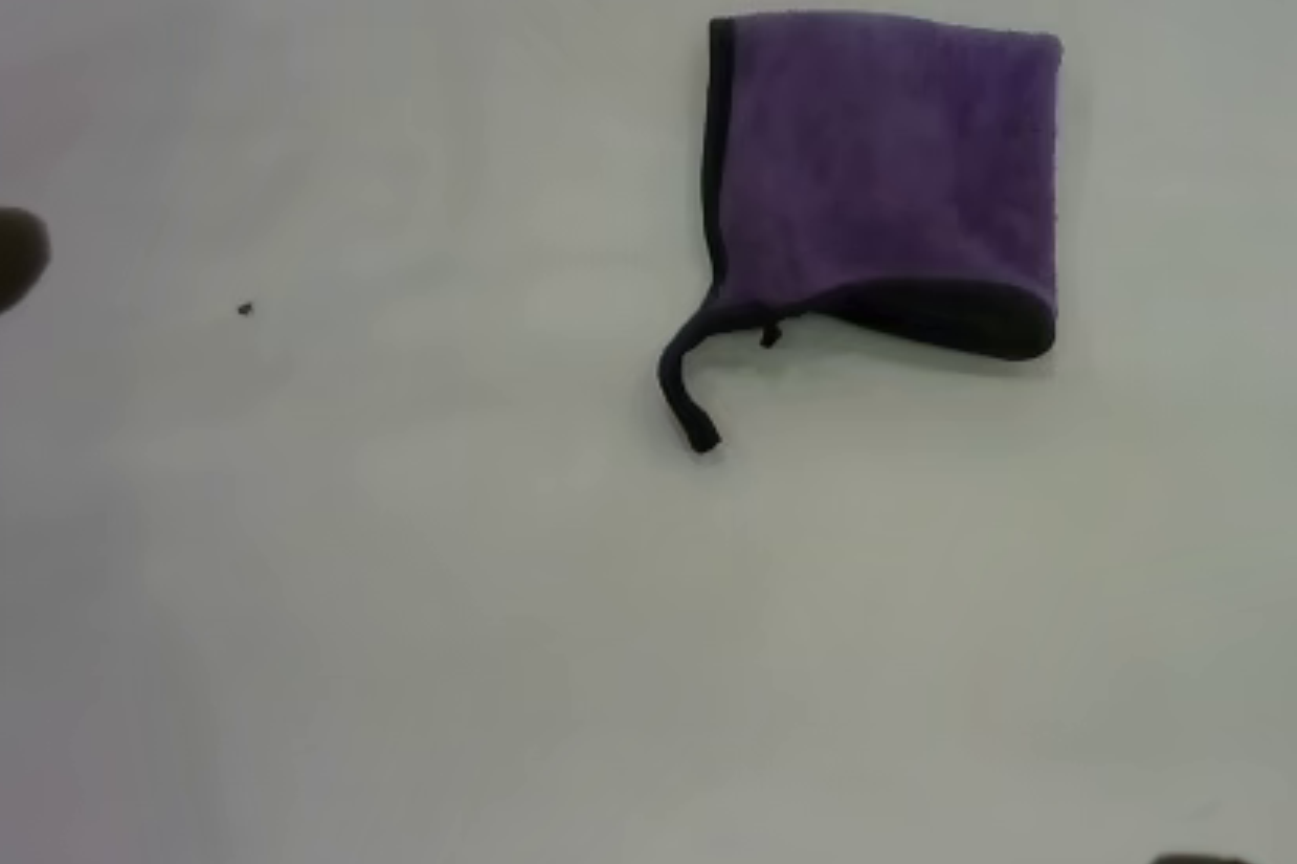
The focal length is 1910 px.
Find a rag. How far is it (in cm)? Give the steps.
Location: (893, 180)
Opposite edges: (703, 231), (1055, 235)
Apparent span = sqrt((1055 - 703)^2 + (235 - 231)^2) = 352 px
Actual span ≈ 10.6 cm
Depth = focal length * actual span / apparent span = 1910 * 10.6 / 352 = 57.5 cm
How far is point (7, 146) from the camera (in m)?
0.595
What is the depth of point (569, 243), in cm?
58.0
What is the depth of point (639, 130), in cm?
60.3
